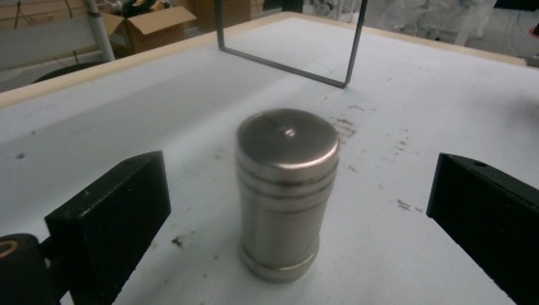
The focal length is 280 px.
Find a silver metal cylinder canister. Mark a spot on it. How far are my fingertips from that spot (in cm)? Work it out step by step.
Where the fingertips would meet: pixel (293, 171), depth: about 11.4 cm
Silver metal cylinder canister: pixel (286, 156), depth: about 9.5 cm
Forward = object depth - fingertip depth = 9.5 - 11.4 = -1.9 cm
Right of the fingertips: about -0.4 cm
Down from the fingertips: about -0.6 cm
Total distance = sqrt(forward^2 + right^2 + down^2) = sqrt((-1.9)^2 + (-0.4)^2 + (-0.6)^2) = 2.0 cm
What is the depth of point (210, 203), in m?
0.179
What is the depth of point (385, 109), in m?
0.283
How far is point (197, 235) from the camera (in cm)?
16.0
